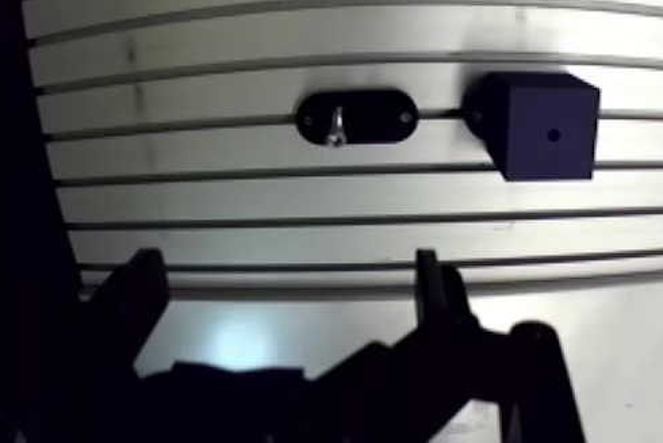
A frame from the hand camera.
1. After a horizontal mirror of the image, is the dark block located at 532,111 found to the right or left of the black oval fixture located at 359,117?
Left.
2. Would pushing the black oval fixture toward the dark block located at 532,111 send it rightward in this image?
Yes.
